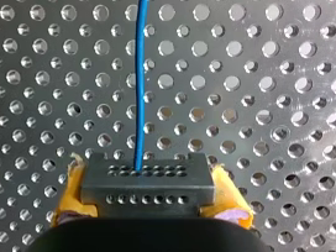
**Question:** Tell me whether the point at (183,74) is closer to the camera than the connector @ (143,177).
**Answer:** No

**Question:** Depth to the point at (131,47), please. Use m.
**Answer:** 0.227

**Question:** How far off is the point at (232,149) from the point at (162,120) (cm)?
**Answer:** 4.8

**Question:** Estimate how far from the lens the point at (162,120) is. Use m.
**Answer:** 0.237

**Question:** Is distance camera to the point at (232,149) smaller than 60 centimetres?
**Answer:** Yes

